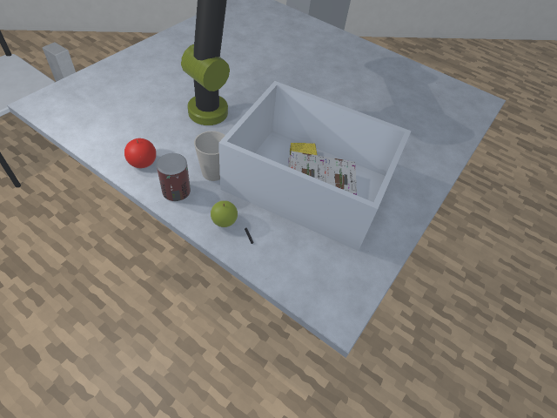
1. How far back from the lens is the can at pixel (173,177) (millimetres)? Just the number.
963
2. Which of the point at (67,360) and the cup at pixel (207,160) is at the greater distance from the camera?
point at (67,360)
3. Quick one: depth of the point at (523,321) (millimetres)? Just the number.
1944
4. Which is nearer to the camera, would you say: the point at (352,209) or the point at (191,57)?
point at (352,209)
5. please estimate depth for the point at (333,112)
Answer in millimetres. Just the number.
1090
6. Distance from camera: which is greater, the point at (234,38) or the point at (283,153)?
point at (234,38)
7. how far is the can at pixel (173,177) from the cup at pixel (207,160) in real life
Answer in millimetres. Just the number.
103
